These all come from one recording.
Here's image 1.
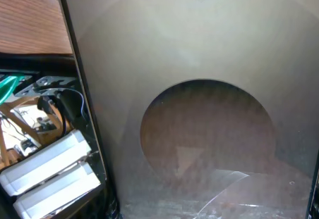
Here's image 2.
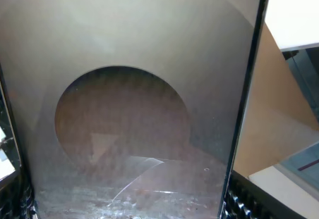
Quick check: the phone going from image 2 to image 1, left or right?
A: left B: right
B

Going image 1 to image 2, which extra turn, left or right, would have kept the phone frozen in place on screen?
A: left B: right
A

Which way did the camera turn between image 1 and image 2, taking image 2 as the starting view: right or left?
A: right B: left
B

